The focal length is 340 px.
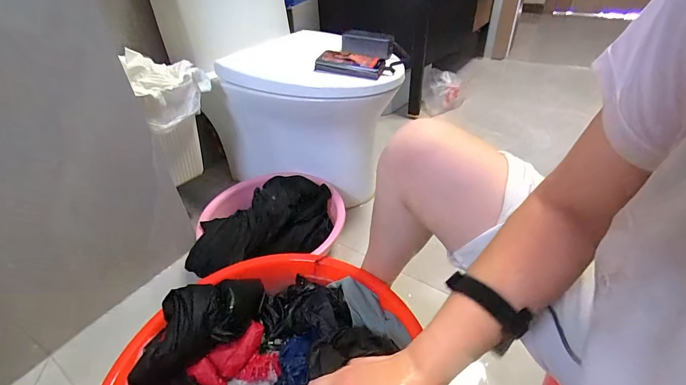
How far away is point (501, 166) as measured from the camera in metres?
0.438

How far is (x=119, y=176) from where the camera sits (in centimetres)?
77.1

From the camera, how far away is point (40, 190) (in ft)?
2.149

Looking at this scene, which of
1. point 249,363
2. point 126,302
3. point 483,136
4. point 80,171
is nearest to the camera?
point 249,363

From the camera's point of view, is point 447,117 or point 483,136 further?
point 447,117

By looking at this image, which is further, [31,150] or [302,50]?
[302,50]

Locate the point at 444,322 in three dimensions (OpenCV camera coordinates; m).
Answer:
(0.099, 0.128, 0.332)

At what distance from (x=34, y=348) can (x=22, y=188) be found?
33.8 centimetres

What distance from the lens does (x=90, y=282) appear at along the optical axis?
754 mm

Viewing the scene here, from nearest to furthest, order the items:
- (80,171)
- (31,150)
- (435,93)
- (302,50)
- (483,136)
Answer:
1. (31,150)
2. (80,171)
3. (302,50)
4. (483,136)
5. (435,93)

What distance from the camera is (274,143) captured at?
102.5 centimetres

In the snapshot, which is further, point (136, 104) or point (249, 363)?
point (136, 104)

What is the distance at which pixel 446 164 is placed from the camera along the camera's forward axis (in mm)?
449

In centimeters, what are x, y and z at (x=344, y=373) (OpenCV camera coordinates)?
(0.1, 17.7, 33.0)

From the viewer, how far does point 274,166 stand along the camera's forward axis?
111.2 cm

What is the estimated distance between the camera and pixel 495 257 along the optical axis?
1.129ft

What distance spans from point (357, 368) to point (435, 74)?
1.475 m

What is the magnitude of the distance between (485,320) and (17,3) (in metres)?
0.860

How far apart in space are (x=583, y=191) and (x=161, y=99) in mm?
804

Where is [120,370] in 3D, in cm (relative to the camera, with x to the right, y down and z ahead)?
(-34.7, 27.9, 52.9)

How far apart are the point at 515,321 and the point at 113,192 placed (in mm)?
828

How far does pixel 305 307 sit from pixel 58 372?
55.0 centimetres

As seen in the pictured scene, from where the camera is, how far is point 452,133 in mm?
446
